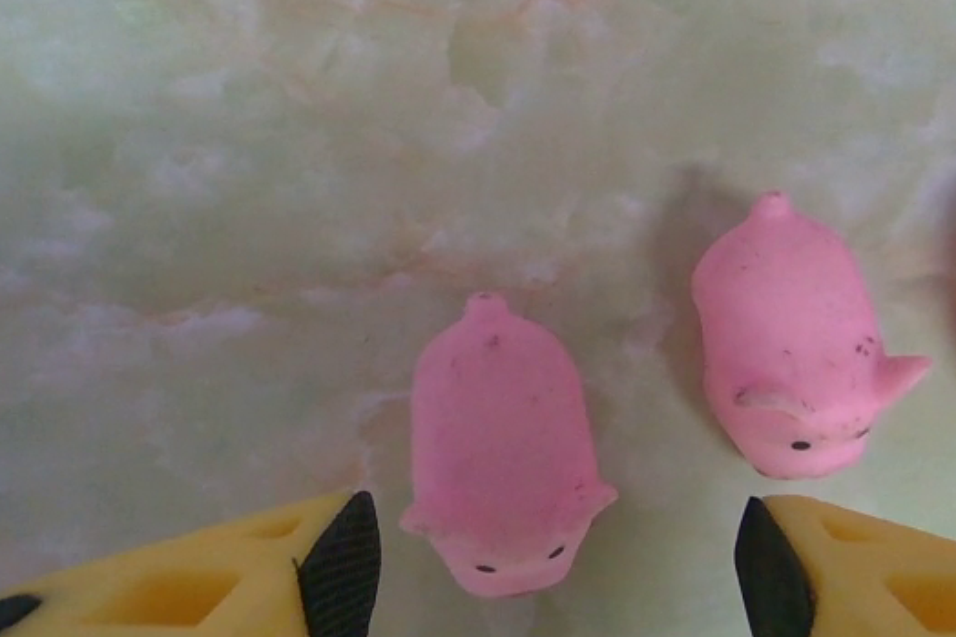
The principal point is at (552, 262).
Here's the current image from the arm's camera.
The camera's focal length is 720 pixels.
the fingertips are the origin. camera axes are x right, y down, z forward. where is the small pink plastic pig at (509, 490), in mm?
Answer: [-8, 5, 14]
